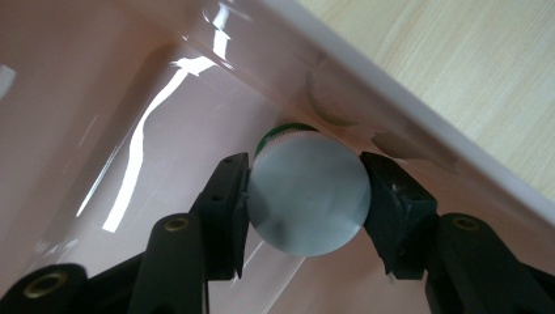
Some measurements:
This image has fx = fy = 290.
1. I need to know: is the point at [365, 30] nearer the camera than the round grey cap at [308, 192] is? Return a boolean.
False
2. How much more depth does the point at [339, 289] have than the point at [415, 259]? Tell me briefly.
Estimated 12.3 centimeters.
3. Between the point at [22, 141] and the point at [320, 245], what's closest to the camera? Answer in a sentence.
The nearer one is the point at [320, 245].
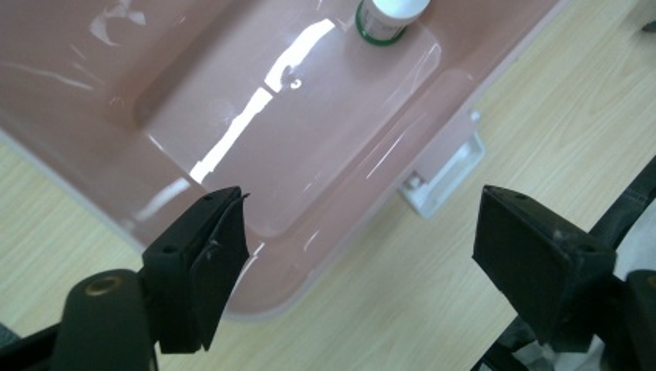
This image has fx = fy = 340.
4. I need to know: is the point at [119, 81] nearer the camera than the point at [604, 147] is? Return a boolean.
True
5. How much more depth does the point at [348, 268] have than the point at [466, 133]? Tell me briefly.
Estimated 12.8 centimeters.
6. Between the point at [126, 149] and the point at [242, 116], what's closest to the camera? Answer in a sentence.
The nearer one is the point at [126, 149].
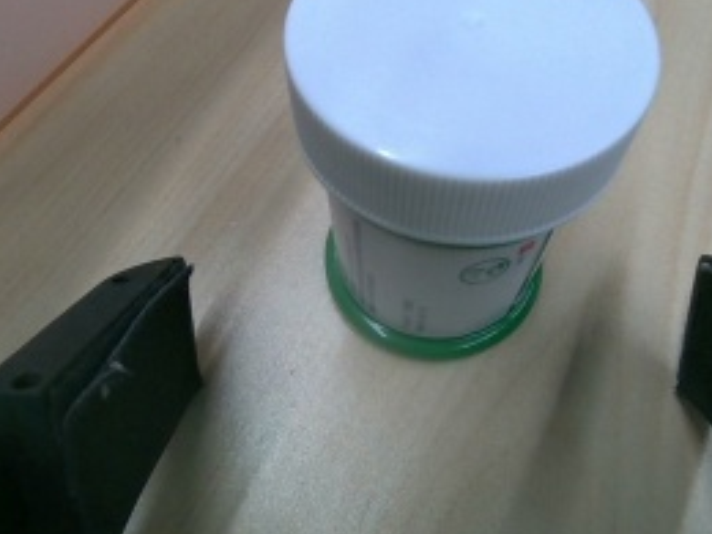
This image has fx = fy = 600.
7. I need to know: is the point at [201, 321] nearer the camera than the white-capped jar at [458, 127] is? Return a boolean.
False
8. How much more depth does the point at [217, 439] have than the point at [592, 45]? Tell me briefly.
Estimated 3.8 centimeters.
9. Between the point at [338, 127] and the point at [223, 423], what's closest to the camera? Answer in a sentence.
The nearer one is the point at [338, 127].
